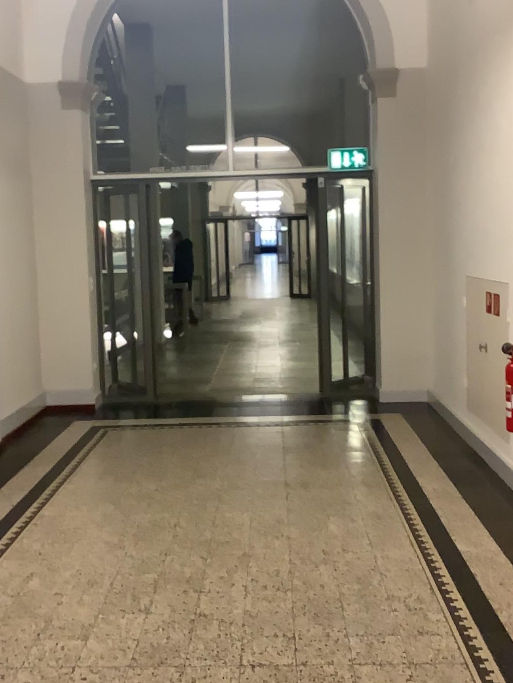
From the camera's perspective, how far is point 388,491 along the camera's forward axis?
477cm

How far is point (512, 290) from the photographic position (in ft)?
15.1

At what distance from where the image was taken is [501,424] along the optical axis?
15.9ft

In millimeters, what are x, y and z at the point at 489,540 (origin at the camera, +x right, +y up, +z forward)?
(1142, -973, 4006)

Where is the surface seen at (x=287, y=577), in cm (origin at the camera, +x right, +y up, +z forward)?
(14, -105, 363)

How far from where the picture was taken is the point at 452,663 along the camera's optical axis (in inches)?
114

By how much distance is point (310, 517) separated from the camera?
4.37 meters

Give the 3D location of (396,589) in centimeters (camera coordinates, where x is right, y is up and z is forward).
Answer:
(60, -105, 349)

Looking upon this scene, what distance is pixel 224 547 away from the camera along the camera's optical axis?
3.98 m

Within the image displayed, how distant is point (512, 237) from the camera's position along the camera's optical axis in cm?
456

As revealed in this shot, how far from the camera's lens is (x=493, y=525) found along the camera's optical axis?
13.8 ft

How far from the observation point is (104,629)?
3.19m
